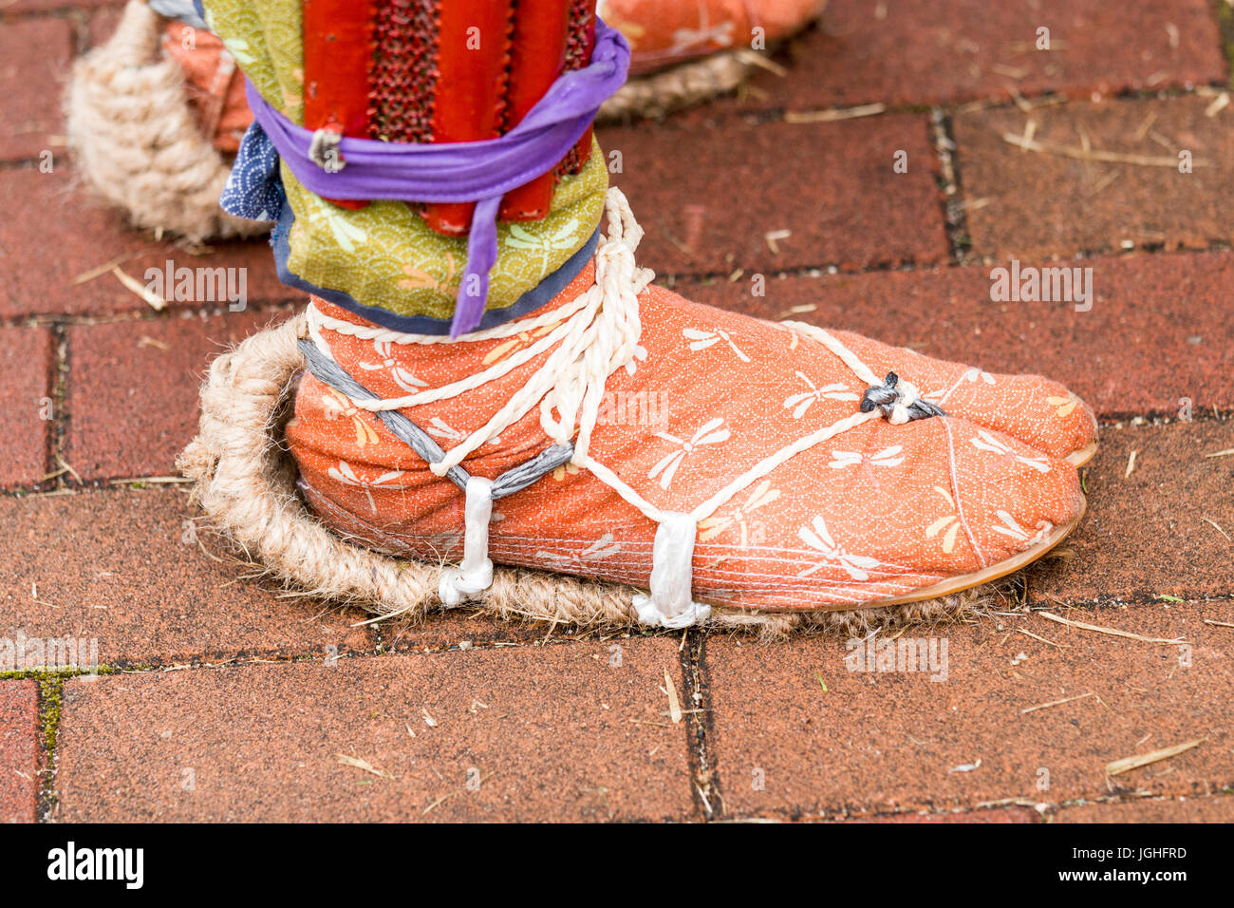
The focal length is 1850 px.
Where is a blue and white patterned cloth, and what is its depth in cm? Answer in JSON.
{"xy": [254, 179], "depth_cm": 56.9}
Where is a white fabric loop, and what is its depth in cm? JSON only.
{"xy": [472, 547], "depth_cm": 62.0}
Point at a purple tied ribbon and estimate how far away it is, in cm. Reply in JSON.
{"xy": [460, 162], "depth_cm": 53.4}
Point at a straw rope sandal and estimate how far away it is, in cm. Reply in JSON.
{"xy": [630, 467], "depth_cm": 60.6}
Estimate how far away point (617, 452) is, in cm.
60.5
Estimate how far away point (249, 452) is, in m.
0.633
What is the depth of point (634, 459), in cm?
60.7
